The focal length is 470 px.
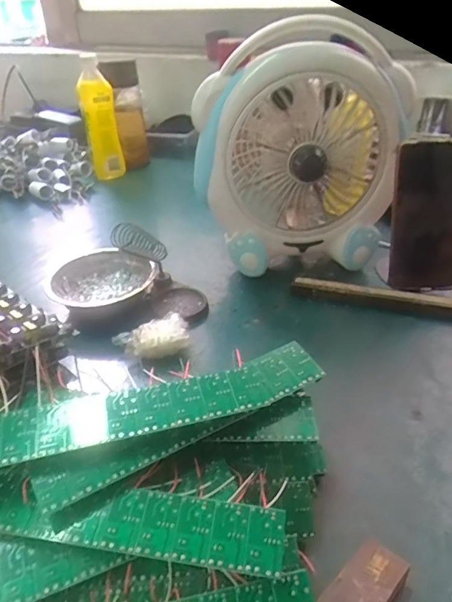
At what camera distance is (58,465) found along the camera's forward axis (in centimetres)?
28.1

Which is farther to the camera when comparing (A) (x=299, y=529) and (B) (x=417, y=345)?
(B) (x=417, y=345)

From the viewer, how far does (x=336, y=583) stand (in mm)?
281

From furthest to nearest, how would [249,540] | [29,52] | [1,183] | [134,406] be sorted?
[29,52] > [1,183] > [134,406] > [249,540]

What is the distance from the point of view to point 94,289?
0.577 metres

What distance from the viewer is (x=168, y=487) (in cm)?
29.9

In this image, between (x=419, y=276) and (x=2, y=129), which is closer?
(x=419, y=276)

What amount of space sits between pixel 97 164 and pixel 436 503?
0.762 m

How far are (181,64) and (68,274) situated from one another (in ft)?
1.895

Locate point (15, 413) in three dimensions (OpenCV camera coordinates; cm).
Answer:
(-13.0, 6.9, 28.9)

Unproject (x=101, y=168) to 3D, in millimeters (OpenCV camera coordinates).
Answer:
(-230, -245, 865)

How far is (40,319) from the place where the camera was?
34.5 cm

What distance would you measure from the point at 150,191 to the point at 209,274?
1.276 ft

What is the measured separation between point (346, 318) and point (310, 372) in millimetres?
195

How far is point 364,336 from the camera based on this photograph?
19.66 inches

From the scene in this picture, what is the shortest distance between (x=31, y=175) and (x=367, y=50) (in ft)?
1.995

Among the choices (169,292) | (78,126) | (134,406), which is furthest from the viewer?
(78,126)

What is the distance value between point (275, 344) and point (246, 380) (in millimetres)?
181

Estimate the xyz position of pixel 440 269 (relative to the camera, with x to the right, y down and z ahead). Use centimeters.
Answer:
(41.3, -6.1, 89.8)

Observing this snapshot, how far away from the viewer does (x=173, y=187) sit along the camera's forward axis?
0.907 meters

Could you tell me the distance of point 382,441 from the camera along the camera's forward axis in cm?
38.9

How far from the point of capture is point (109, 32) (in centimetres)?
103.1
